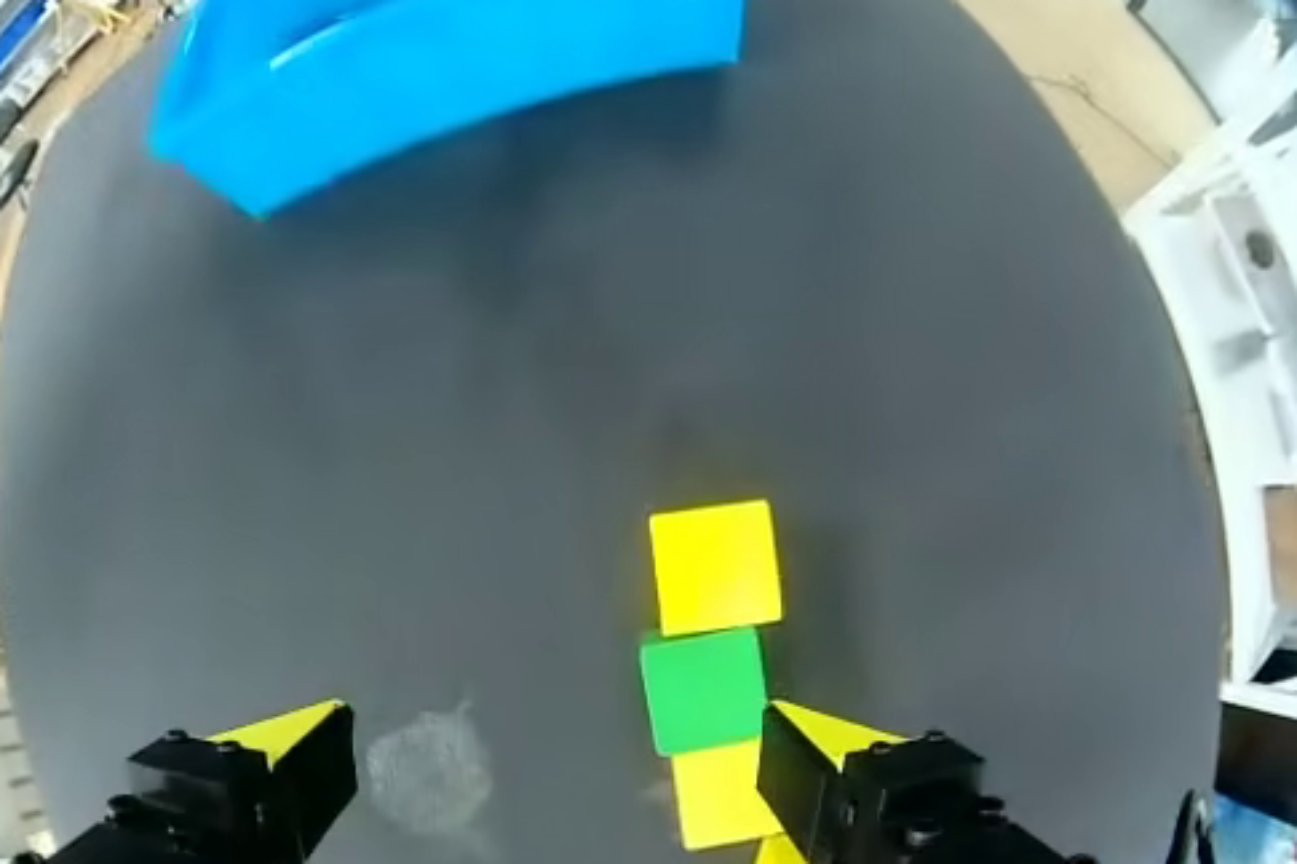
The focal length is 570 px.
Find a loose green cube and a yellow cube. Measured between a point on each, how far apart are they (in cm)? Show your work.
Loose green cube: at (704, 688), depth ≈ 12.7 cm
Yellow cube: at (712, 568), depth ≈ 12.9 cm
Gap in the image plane ≈ 2.9 cm
Depth gap = 12.9 - 12.7 = 0.2 cm
Total distance = sqrt(gap in the image plane^2 + depth gap^2) = sqrt(2.9^2 + 0.2^2) = 2.9 cm
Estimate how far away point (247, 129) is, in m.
0.143
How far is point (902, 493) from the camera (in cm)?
14.7
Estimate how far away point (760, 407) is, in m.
0.155
